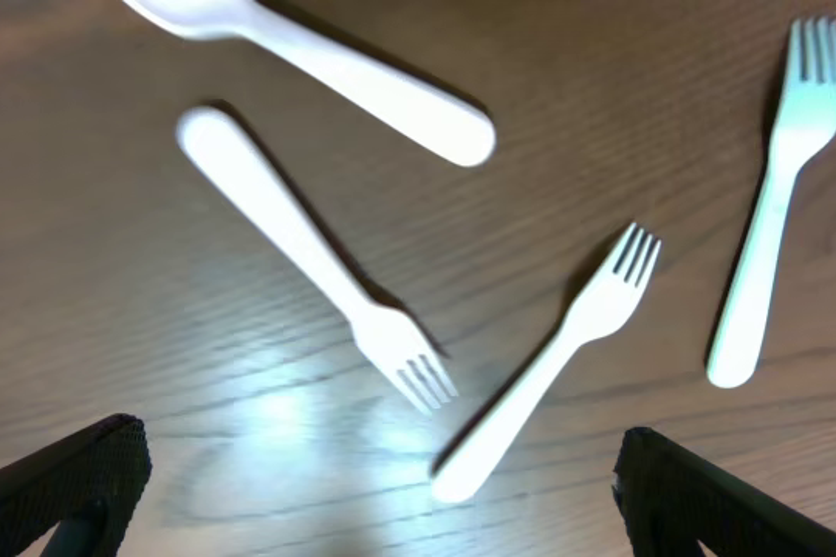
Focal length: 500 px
Moving the white fork at [222, 152] over to the white spoon at [429, 115] requires a horizontal shift in the frame to the right.
best vertical move in the frame to get away from the white spoon at [429, 115]: down
